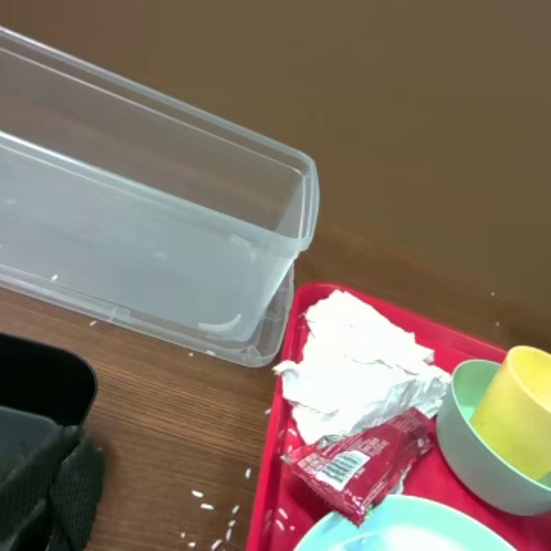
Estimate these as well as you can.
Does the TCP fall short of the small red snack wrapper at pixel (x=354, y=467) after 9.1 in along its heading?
No.
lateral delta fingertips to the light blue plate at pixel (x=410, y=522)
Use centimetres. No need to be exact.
Right 4 cm.
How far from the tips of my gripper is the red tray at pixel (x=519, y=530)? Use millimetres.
299 mm.
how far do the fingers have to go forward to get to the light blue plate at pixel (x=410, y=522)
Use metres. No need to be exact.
0.12 m.
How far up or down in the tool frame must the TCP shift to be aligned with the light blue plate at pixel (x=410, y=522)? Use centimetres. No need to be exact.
Down 18 cm.
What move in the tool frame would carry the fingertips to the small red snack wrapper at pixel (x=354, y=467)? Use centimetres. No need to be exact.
Right 1 cm, down 15 cm, forward 14 cm.
